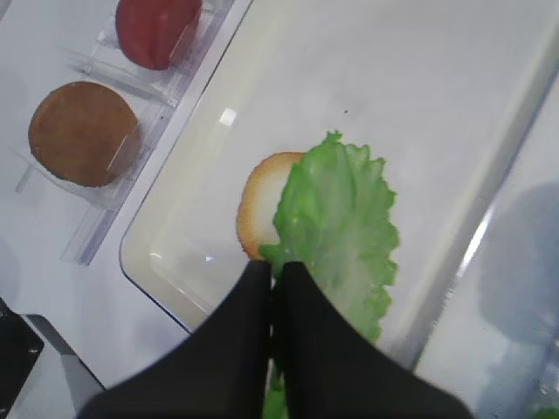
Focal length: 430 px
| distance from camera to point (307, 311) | 0.089 m |
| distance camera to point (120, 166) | 0.414 m |
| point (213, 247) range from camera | 0.355 m |
